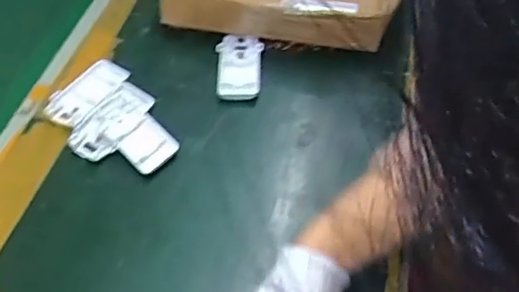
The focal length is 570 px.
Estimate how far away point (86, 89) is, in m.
0.641
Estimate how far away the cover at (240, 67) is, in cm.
68.1
